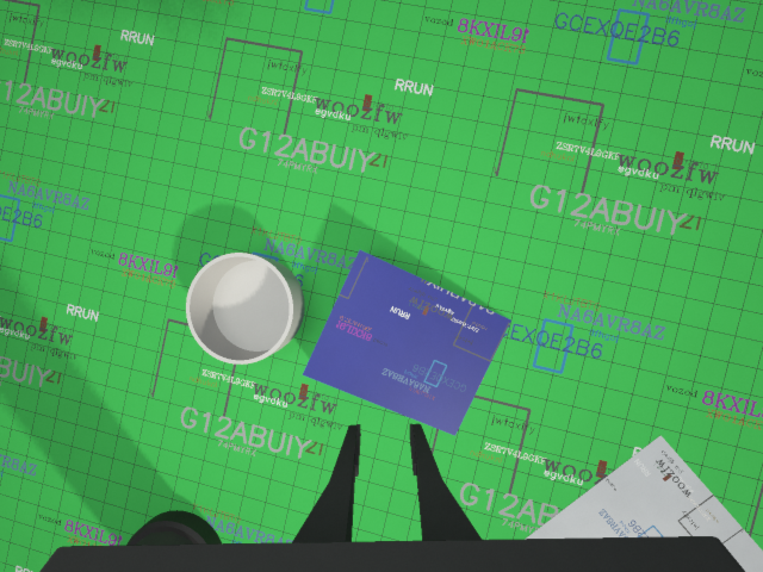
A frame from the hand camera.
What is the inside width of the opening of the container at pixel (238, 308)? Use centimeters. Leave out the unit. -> 8.4
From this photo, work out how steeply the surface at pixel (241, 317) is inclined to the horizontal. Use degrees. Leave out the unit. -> 0
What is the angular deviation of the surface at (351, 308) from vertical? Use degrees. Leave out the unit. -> 75
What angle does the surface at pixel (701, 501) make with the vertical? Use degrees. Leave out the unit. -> 90
